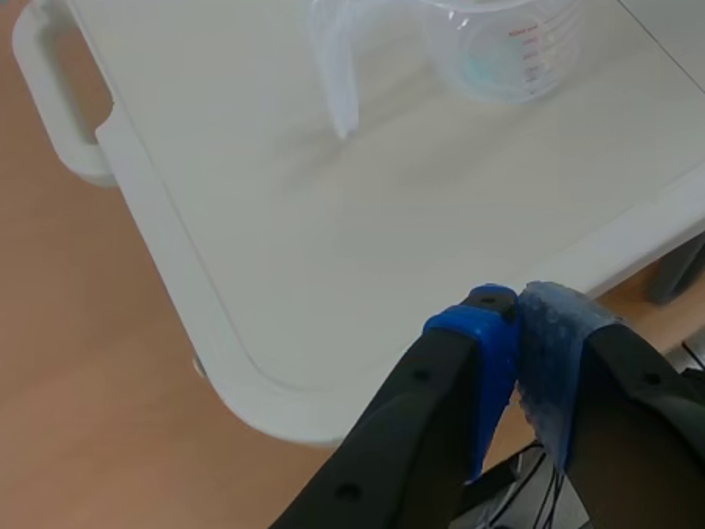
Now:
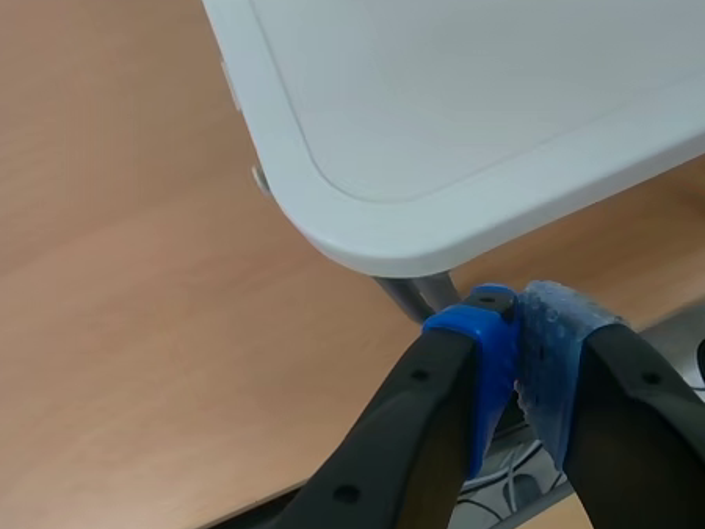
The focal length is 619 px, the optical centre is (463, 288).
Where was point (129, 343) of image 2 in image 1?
[91, 491]
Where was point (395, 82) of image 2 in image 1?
[314, 273]
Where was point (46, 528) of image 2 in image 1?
out of view
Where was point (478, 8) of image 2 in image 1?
[380, 195]
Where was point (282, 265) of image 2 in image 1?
hidden
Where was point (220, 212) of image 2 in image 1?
[167, 348]
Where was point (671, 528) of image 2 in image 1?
on the gripper
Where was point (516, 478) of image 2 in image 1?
out of view
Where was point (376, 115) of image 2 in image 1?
[301, 306]
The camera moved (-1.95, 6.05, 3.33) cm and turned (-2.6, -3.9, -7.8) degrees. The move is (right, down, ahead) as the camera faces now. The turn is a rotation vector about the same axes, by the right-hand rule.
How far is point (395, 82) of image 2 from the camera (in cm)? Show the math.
Same point in image 1: (314, 273)
Lens distortion: small
With the camera's turn undone = (314, 273) rotated by (2.6, 3.9, 7.8) degrees = (363, 228)
Disparity in y = 228 − 82 = 146 px
Pixels from centre = 228 − 288 = -60 px
Depth = (focal length × move down − pixels from centre × move ahead) ÷ disparity = (619 × 6.05 − (-60) × 3.33) ÷ 146 = (3744.95 − (-199.8)) ÷ 146 = 3944.75 ÷ 146 = 27.0 cm
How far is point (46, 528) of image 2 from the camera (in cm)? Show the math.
Same point in image 1: out of view, so can't triangulate
Estimated depth ≈ 47.6 cm
